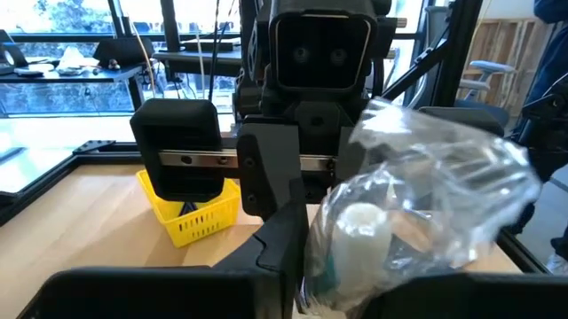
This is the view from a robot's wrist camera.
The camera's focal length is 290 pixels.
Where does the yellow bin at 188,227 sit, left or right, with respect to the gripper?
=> left
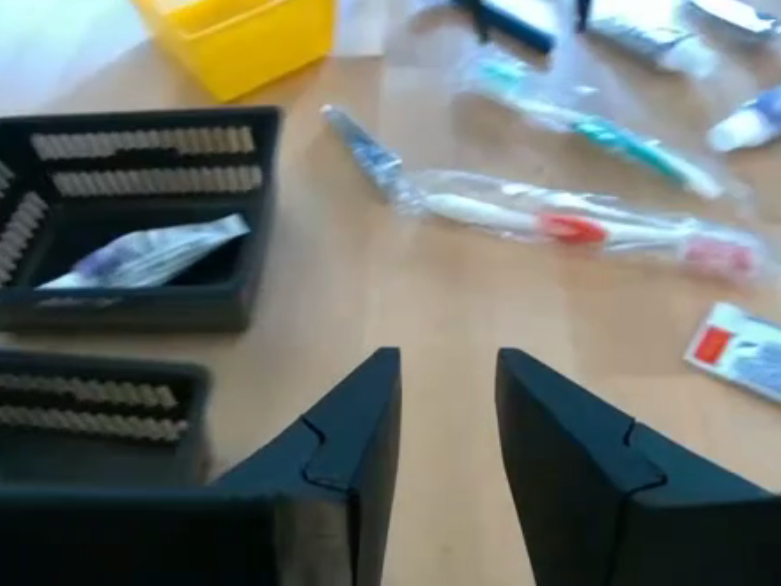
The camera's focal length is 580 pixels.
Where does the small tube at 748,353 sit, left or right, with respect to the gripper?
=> right
